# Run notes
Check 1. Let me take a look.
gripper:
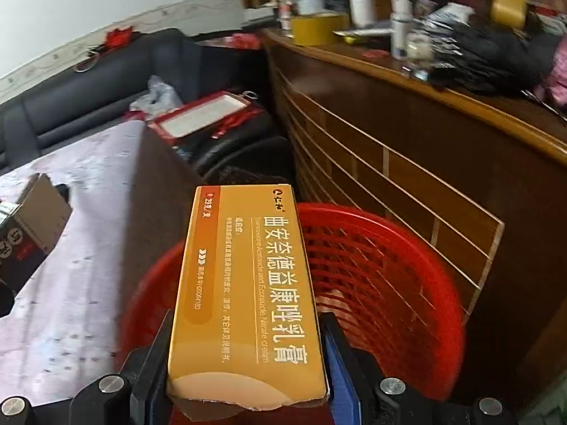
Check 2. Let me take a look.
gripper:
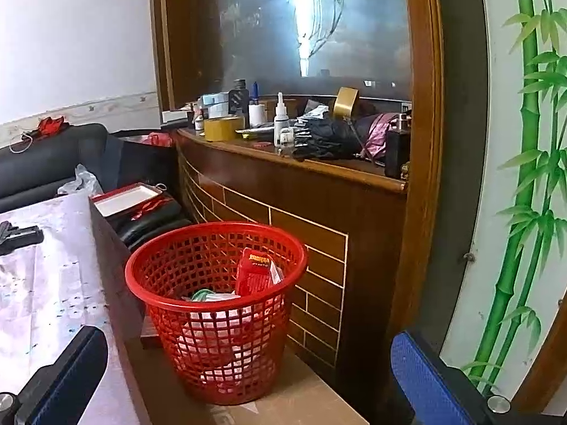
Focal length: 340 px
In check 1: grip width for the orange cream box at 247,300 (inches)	1.8
